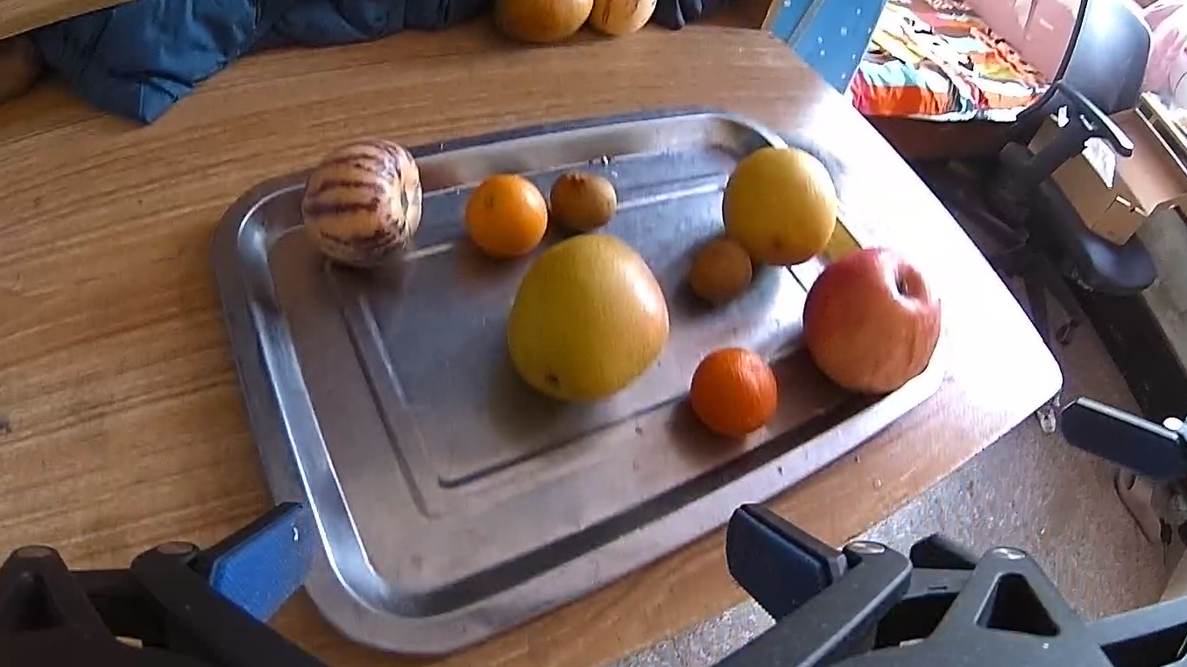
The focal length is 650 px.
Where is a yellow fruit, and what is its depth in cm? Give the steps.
Pixel: (590, 319)
Edges: (525, 380), (644, 261)
Apparent size = sqrt((644 - 525)**2 + (380 - 261)**2) = 168 px
Actual size ~ 5.9 cm
Depth = focal length * actual size / apparent size = 650 * 5.9 / 168 = 22.8 cm
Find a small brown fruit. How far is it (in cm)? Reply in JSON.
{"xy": [722, 269], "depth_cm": 27.5}
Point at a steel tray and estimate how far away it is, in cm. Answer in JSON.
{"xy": [469, 502], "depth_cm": 21.8}
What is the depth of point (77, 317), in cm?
22.6
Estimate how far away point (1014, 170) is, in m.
1.172
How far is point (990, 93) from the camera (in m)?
1.345
